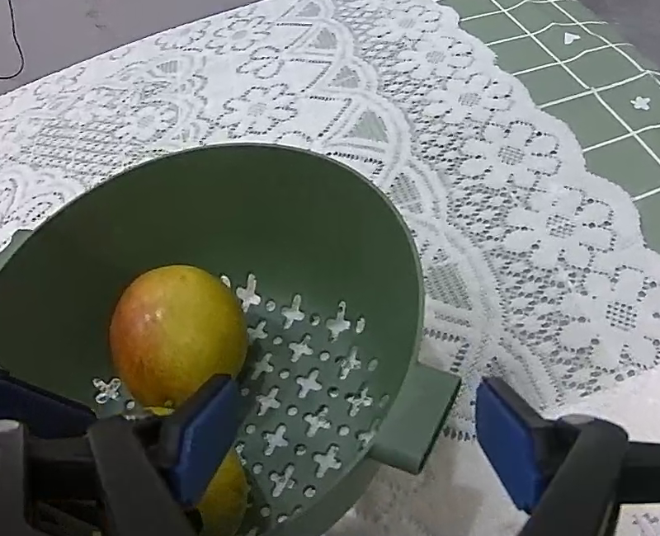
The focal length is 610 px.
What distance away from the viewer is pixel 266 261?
31.3 centimetres

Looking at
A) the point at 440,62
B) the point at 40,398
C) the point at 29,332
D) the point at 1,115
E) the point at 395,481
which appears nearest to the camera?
the point at 40,398

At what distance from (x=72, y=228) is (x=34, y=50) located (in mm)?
1524

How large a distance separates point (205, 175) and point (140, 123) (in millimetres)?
222

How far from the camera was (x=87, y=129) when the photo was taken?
1.616ft

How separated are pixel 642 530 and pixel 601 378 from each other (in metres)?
0.07

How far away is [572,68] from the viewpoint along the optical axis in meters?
0.41

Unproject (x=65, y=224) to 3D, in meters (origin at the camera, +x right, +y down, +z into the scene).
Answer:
(-0.128, -0.020, 0.280)

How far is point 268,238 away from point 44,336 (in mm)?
120

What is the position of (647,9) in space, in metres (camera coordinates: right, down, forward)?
(0.749, -0.610, 1.235)

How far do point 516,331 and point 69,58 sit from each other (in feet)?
5.34

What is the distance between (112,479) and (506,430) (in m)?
0.07

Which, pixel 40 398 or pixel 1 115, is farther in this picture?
pixel 1 115

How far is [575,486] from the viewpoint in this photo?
0.241ft

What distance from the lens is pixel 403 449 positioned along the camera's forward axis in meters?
0.17

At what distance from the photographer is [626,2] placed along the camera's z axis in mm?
1268

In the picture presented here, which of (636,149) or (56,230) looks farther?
(636,149)

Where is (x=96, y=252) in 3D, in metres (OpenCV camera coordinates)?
(-0.115, -0.007, 0.290)

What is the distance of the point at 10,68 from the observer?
1.52 metres

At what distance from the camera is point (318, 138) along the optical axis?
408 millimetres

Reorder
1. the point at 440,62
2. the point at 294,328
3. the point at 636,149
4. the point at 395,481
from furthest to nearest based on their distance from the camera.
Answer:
the point at 440,62 → the point at 636,149 → the point at 294,328 → the point at 395,481

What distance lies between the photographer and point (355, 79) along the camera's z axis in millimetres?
449

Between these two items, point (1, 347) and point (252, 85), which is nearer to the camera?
point (1, 347)
